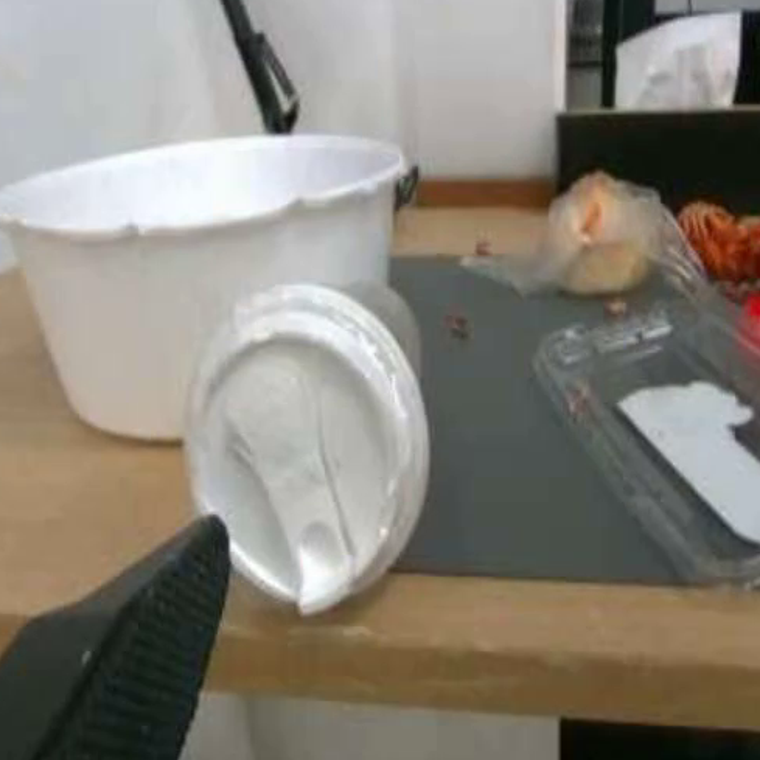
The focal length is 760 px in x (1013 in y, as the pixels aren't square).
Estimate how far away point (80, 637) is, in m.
0.084
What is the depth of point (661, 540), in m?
0.302
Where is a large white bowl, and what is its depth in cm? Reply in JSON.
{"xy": [140, 247], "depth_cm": 34.5}
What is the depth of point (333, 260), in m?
0.388
